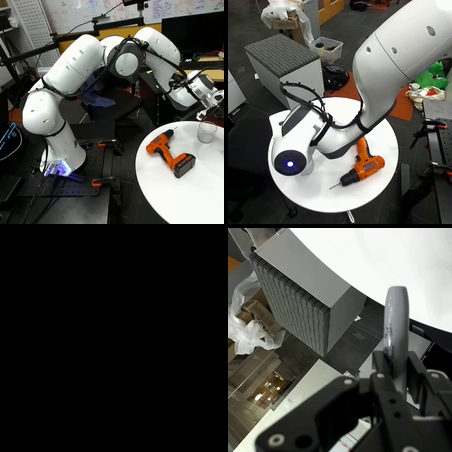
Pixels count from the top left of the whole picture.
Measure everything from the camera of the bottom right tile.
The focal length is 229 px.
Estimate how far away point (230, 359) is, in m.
3.954
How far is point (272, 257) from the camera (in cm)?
111.8
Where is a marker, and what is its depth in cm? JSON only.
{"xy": [396, 334], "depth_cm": 15.6}
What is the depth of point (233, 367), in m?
4.255
